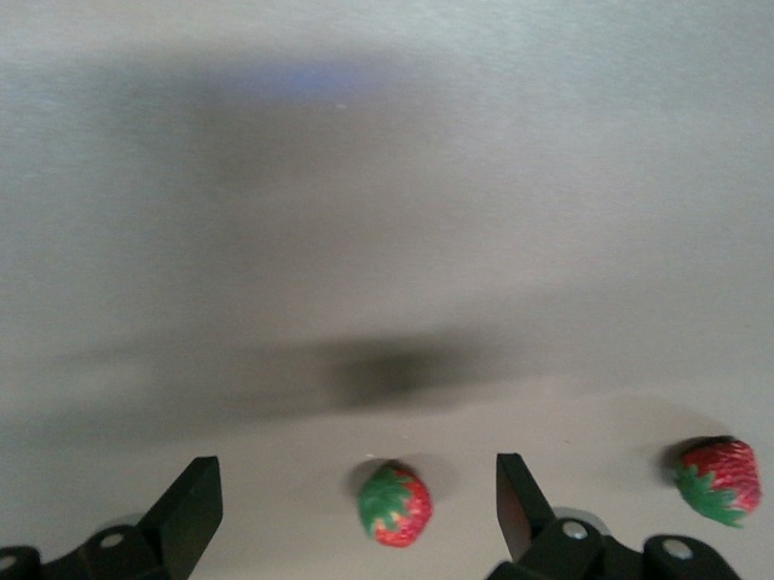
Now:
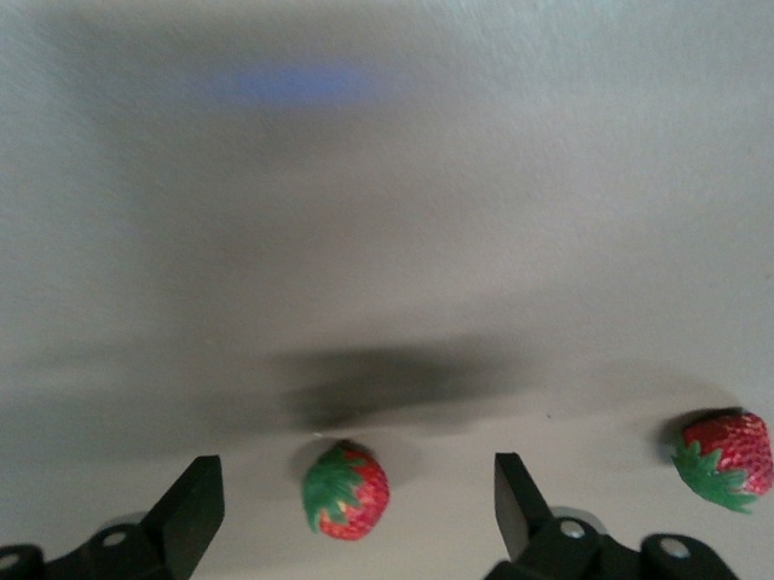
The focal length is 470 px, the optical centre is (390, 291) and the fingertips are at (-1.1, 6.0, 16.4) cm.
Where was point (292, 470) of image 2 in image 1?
[347, 486]
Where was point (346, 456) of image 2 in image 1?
[396, 474]
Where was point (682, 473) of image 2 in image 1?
[683, 492]
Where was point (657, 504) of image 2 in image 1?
[661, 520]
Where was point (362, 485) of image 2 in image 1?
[411, 498]
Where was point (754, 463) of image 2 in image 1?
[742, 483]
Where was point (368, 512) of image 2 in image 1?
[416, 522]
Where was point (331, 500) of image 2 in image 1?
[385, 511]
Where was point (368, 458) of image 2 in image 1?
[414, 476]
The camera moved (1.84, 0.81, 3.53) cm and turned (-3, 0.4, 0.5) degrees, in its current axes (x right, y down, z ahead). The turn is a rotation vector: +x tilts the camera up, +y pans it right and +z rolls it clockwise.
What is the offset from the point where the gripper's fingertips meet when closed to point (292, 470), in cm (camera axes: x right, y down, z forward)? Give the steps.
Same point in image 1: (347, 486)
Lens distortion: small
Corrected for the turn = (347, 486) rotated by (3, -0.4, -0.5) degrees = (346, 458)
Disparity in x = 346 − 292 = 54 px
Pixels from centre = 346 − 390 = -44 px
Depth = (focal length × move right − pixels from centre × move ahead) ÷ disparity = (470 × 1.84 − (-44) × 3.53) ÷ 54 = (864.8 − (-155.32)) ÷ 54 = 1020.12 ÷ 54 = 18.9 cm
Right of the camera = (x − centre x) × depth ÷ focal length = (292 − 390) × 18.9 ÷ 470 = -3.9 cm
Down from the camera = (y − centre y) × depth ÷ focal length = (470 − 291) × 18.9 ÷ 470 = 7.2 cm
From the fingertips = (right, down, depth) − fingertips = (-3.9, 7.2, 18.9) − (-1.1, 6.0, 16.4) = (-2.8, 1.2, 2.5) cm
Between the fingers? no
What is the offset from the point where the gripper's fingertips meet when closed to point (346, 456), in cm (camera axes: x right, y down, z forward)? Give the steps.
Same point in image 1: (396, 474)
Lens distortion: small
Corrected for the turn = (396, 474) rotated by (3, -0.4, -0.5) degrees = (394, 446)
Disparity in x = 394 − 346 = 48 px
Pixels from centre = 394 − 390 = 4 px
Depth = (focal length × move right − pixels from centre × move ahead) ÷ disparity = (470 × 1.84 − 4 × 3.53) ÷ 48 = (864.8 − 14.12) ÷ 48 = 850.68 ÷ 48 = 17.7 cm
Right of the camera = (x − centre x) × depth ÷ focal length = (346 − 390) × 17.7 ÷ 470 = -1.7 cm
Down from the camera = (y − centre y) × depth ÷ focal length = (456 − 291) × 17.7 ÷ 470 = 6.2 cm
From the fingertips = (right, down, depth) − fingertips = (-1.7, 6.2, 17.7) − (-1.1, 6.0, 16.4) = (-0.6, 0.2, 1.3) cm
Between the fingers? maybe
